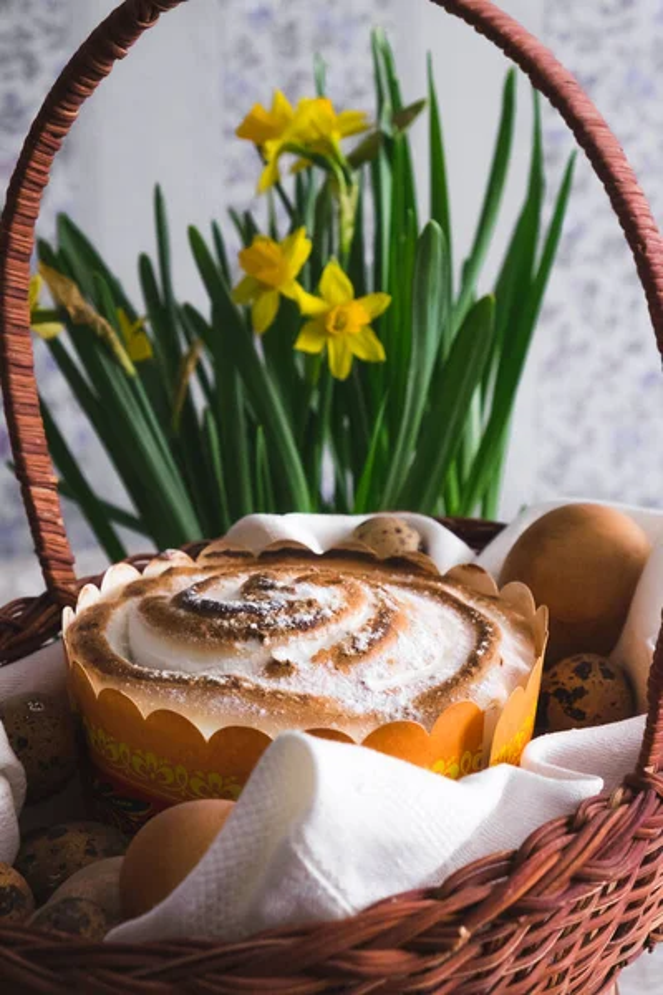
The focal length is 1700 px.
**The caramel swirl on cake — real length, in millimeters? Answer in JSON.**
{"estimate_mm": 130}

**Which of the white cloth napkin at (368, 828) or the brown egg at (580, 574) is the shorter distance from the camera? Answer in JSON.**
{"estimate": "white cloth napkin"}

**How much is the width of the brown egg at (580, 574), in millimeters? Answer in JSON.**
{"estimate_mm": 46}

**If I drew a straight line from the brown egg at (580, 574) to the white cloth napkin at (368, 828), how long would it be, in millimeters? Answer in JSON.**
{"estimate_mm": 182}

